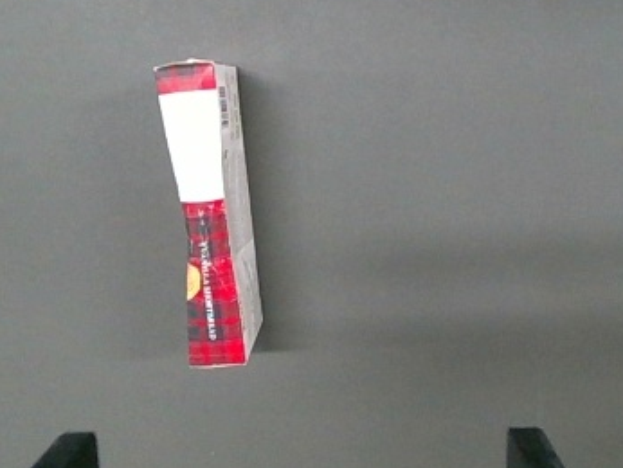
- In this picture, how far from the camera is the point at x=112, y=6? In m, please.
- The point at x=112, y=6 sits about 0.51 metres away.
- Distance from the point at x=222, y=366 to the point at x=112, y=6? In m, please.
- Around 0.28 metres, point to point.
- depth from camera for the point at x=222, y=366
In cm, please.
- 55 centimetres.
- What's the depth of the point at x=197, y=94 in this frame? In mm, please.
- The point at x=197, y=94 sits about 432 millimetres away.
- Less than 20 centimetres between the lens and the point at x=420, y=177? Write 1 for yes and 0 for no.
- 0
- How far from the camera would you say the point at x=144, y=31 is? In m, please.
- About 0.51 metres.
